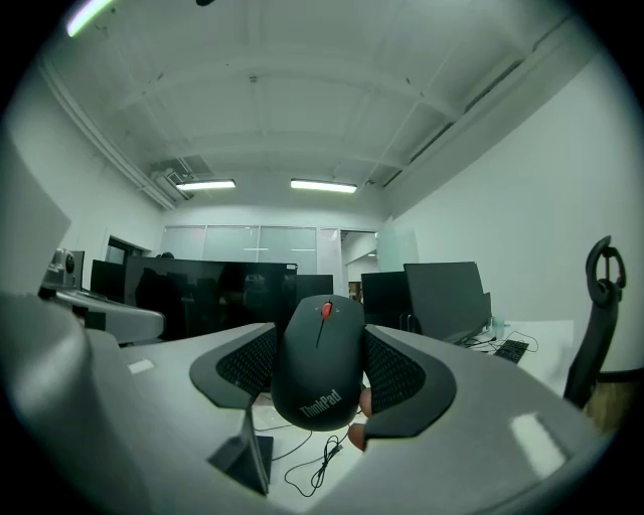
Can you estimate how far point (x=420, y=146) is from point (x=332, y=213), in centimeters?
Straight-line distance, point (x=332, y=213) to point (x=420, y=146): 223 centimetres.

Quick check: how far is point (x=333, y=201) from point (x=221, y=207), in centimeters?
Point (x=333, y=201) and point (x=221, y=207) are 244 centimetres apart.

i need the depth for point (x=317, y=176)
Answer in centimeters.
The depth of point (x=317, y=176) is 324 centimetres.

Give me the range from the camera to point (x=363, y=227). Answer in centimeters.
In camera coordinates, point (x=363, y=227) has a depth of 328 centimetres.

What is the direct line distance between point (x=317, y=176) and point (x=363, y=227), in centimeters?
Point (x=317, y=176) and point (x=363, y=227) sit about 157 centimetres from each other.

